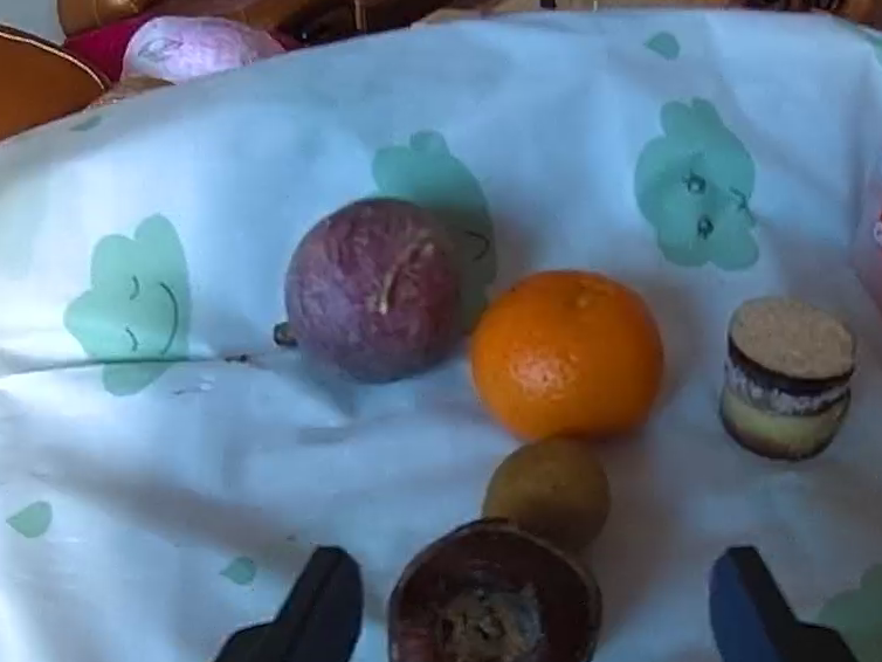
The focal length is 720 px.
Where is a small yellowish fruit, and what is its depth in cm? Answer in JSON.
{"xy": [549, 490], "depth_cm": 14.7}
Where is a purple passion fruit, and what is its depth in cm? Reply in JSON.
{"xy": [373, 289], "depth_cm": 16.8}
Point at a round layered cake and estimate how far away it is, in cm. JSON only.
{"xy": [791, 377], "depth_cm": 15.8}
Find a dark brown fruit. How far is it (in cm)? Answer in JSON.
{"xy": [493, 628], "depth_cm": 12.0}
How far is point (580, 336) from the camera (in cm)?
16.5
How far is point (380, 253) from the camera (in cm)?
16.9
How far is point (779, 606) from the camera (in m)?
0.090
